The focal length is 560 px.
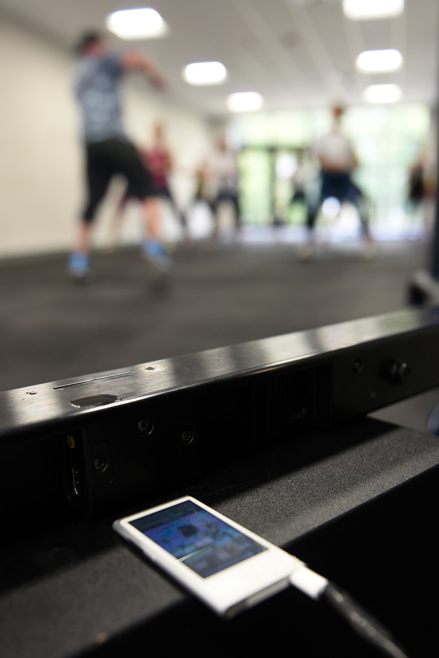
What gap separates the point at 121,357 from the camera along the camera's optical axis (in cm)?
143

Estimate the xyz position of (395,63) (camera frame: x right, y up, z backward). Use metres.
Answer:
(2.13, 3.22, -6.86)

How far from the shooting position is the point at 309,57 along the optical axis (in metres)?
6.50

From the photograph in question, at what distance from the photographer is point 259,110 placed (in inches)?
385

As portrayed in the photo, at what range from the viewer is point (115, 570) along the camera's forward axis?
1.12ft

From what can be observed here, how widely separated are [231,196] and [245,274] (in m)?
3.92

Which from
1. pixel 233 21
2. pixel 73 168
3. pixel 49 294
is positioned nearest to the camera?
pixel 49 294

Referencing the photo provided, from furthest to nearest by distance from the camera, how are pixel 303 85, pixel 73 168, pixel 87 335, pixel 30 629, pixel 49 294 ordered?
pixel 303 85 → pixel 73 168 → pixel 49 294 → pixel 87 335 → pixel 30 629

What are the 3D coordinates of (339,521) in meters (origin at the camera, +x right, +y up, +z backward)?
(0.08, -0.13, -0.39)

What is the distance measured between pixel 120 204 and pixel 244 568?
5513 millimetres

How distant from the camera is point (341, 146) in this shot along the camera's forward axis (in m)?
4.06

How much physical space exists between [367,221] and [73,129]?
11.9 feet

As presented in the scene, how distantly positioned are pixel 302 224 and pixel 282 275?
25.8ft

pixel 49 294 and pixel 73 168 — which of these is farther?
pixel 73 168

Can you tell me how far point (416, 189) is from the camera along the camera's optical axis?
7184mm

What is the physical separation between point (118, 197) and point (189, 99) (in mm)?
2683

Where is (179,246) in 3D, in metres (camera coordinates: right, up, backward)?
(-0.48, 0.98, -6.76)

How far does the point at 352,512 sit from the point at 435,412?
766 mm

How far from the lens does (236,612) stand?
0.95 feet

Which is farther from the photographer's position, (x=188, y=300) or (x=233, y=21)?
(x=233, y=21)

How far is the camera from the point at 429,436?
0.55 metres

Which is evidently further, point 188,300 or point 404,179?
point 404,179

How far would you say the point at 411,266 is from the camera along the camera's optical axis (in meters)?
3.88
